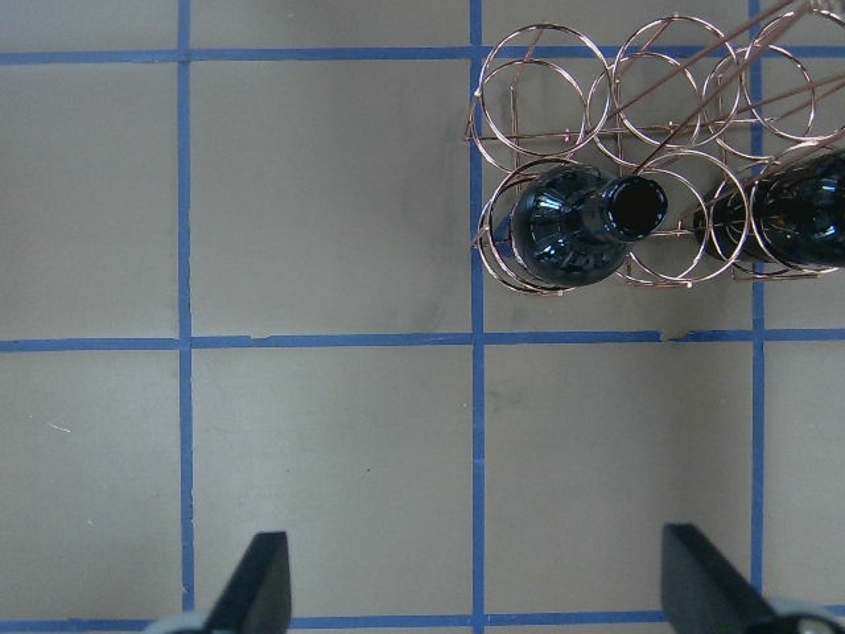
### Advance the TCP 4 inches along its approach direction: would it remain short of the bottle seen at (578,218)?
A: No
B: Yes
B

### Align with the bottle seen at (578,218): left or right?
A: left
B: right
B

